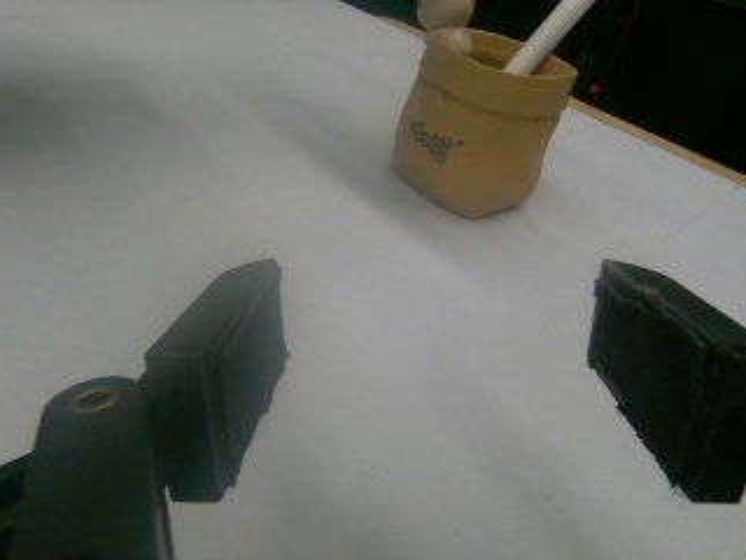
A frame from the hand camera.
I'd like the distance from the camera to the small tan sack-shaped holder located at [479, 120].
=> 24.0 cm
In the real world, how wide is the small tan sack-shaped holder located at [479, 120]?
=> 7.5 cm
